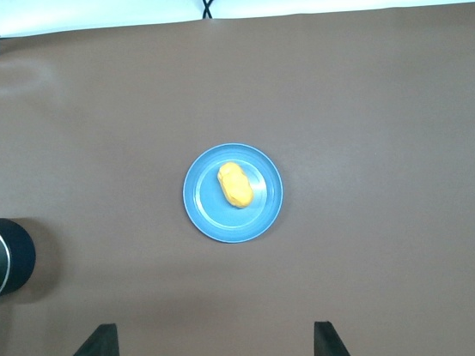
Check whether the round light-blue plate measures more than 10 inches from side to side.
No.
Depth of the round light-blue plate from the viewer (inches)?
26.4 inches.
